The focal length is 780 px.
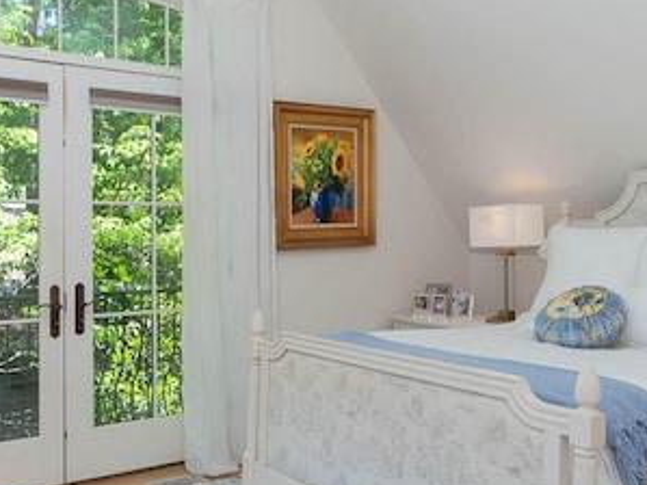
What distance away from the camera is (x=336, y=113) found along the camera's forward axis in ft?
14.9

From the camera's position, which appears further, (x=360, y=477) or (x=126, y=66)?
(x=126, y=66)

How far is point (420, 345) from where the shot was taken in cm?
299

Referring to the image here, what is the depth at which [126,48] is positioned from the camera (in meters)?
3.95

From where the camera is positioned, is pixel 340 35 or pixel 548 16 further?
pixel 340 35

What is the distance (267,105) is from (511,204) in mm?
1491

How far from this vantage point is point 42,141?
368cm

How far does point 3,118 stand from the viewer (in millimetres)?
3594

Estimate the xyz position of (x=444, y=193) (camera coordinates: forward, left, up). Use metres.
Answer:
(5.01, -0.79, 0.32)

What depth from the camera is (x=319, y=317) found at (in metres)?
4.54

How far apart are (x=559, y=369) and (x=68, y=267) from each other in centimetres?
237

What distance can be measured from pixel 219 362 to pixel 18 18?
6.31 ft

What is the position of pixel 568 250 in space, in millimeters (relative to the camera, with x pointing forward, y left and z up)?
(3666, -1165, -35)

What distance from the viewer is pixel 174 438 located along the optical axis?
4.12 m

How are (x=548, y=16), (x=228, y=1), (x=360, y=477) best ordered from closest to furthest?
(x=360, y=477) < (x=548, y=16) < (x=228, y=1)

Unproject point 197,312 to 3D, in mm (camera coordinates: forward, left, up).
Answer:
(3945, 634, -355)

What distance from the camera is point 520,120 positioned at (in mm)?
4117

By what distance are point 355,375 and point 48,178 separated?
76.3 inches

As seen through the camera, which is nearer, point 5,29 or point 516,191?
point 5,29

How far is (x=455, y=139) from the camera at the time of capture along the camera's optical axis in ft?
15.0

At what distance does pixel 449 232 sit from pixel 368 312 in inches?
33.3

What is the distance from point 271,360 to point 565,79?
6.53 feet

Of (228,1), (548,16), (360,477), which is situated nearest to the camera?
(360,477)
